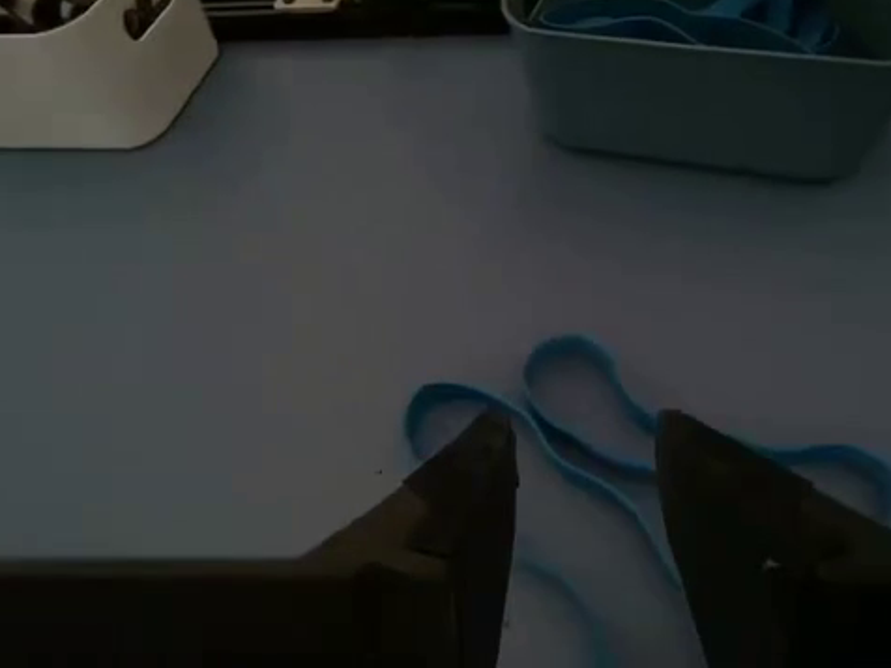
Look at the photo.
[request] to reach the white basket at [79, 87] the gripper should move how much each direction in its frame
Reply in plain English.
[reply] That's 276 mm left, 73 mm up and 278 mm forward.
